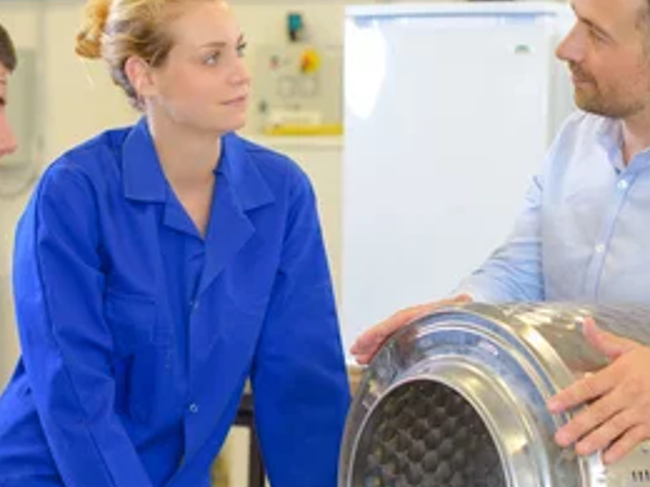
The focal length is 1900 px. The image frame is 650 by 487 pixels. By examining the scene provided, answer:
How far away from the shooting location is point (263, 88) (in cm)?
656

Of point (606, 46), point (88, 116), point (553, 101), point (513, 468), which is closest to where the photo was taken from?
point (513, 468)

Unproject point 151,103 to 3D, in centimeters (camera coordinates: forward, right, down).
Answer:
(249, -23, -18)

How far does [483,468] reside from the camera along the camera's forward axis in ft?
6.14

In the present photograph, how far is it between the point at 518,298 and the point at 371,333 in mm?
340

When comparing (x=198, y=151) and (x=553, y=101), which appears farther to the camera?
(x=553, y=101)

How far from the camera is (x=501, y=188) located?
465 centimetres

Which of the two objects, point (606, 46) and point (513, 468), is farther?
point (606, 46)

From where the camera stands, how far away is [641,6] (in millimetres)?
2141

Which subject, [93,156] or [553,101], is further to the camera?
[553,101]

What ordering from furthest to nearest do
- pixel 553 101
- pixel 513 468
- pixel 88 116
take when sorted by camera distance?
1. pixel 88 116
2. pixel 553 101
3. pixel 513 468

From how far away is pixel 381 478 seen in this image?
2.03m

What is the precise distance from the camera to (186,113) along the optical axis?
2.44 meters

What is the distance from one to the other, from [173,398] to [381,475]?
0.46 m

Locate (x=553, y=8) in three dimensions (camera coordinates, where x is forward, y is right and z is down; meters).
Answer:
(4.56, 0.54, -0.56)

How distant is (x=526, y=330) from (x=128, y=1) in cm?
87

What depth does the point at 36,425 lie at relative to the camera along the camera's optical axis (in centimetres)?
245

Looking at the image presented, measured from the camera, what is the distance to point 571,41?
2.18 m

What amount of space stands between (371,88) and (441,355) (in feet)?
9.29

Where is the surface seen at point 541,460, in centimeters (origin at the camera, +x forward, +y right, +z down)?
(182, 21, 21)

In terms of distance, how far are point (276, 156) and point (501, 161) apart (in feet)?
7.08

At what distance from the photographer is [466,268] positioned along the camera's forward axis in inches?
182

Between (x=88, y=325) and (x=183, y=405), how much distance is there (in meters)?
0.18
